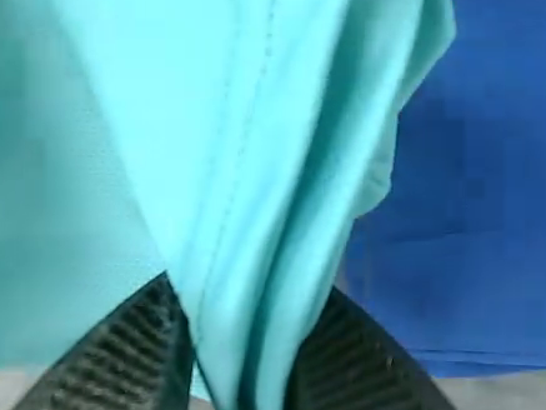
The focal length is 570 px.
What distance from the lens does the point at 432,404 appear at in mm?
88

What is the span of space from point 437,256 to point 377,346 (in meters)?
0.127

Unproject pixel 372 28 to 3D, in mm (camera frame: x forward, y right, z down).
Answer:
(95, 17, -30)

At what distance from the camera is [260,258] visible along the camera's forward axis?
9.7cm

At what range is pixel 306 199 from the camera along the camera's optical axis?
0.099m

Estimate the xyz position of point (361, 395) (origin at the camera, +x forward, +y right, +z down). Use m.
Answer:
(0.092, 0.014, 0.030)

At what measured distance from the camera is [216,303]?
0.101 meters

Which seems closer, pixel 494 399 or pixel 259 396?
pixel 259 396

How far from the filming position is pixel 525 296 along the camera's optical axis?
0.216 m

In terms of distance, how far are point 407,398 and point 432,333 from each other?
0.140 m

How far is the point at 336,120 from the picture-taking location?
0.098m

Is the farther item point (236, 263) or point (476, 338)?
point (476, 338)

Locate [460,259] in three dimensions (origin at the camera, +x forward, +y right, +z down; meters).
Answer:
(0.219, 0.072, 0.021)

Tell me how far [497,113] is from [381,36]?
13.7 centimetres

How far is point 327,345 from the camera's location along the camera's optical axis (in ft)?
0.337

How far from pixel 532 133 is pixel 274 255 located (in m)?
0.153

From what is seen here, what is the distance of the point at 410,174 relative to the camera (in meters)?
0.221

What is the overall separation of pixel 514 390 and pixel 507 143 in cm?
9.5

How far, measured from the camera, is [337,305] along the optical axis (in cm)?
11.4

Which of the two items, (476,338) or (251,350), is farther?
(476,338)

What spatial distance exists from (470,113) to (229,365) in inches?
6.05
